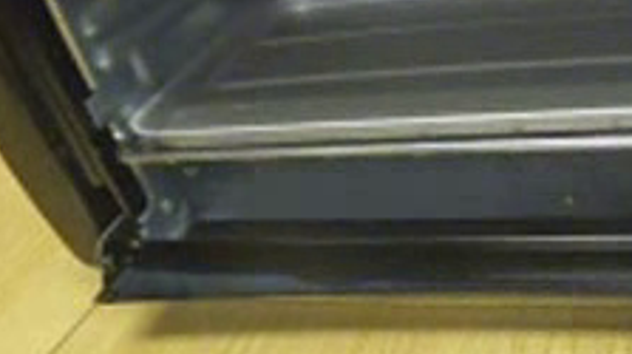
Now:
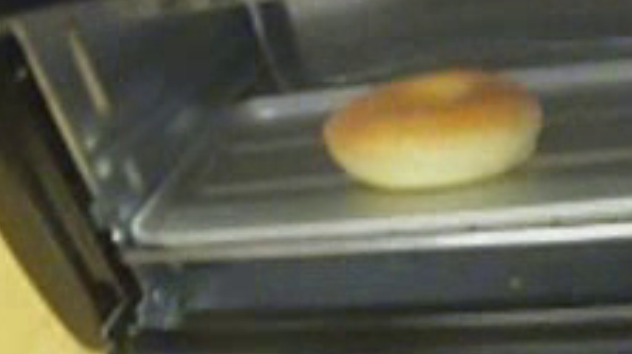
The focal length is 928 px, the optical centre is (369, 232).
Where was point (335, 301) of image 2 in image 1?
[360, 216]
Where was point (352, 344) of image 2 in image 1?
[376, 265]
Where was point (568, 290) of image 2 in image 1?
[628, 211]
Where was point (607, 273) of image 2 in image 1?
out of view
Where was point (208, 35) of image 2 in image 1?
out of view
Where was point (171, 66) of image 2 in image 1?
out of view
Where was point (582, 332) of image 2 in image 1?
out of view
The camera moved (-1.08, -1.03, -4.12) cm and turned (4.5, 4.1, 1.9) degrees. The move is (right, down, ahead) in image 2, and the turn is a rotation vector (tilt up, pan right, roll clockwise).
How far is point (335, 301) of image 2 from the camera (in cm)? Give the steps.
Match in image 1: (360, 216)
Lens distortion: too large to triangulate
Estimated depth ≈ 31.5 cm
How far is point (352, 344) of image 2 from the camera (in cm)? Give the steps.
Match in image 1: (376, 265)
Lens distortion: too large to triangulate
Estimated depth ≈ 30.3 cm
